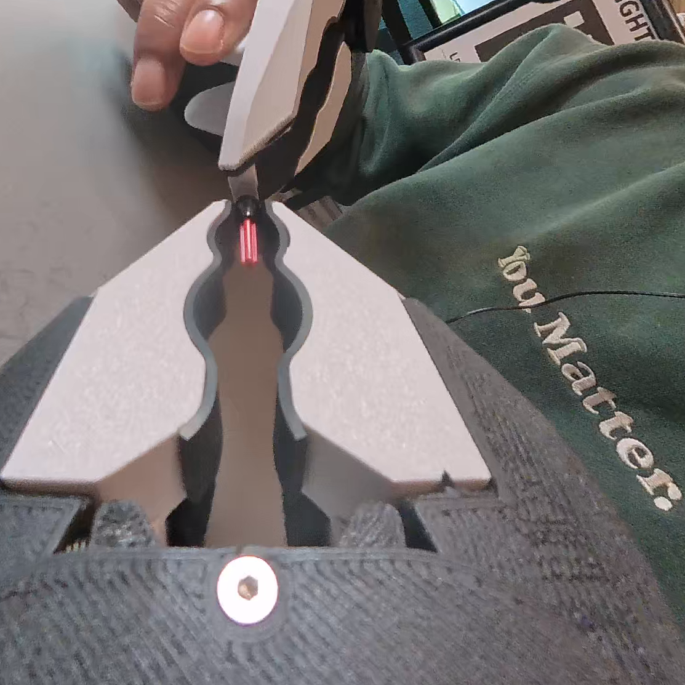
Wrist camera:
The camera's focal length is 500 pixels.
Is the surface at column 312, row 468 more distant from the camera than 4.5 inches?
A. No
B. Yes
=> A
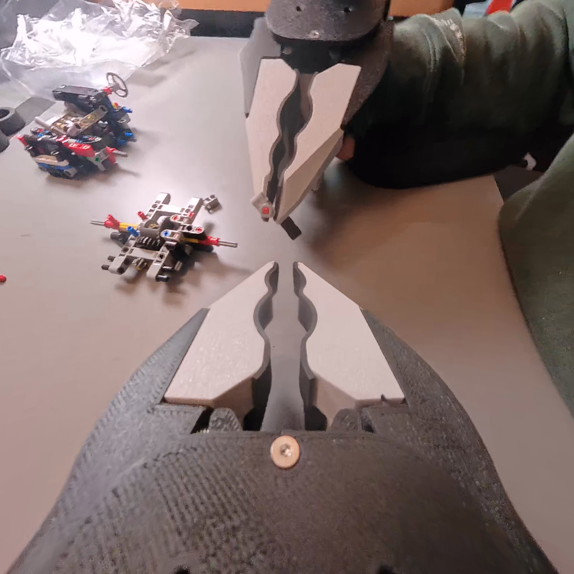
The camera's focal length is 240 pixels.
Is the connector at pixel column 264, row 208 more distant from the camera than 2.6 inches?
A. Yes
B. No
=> A
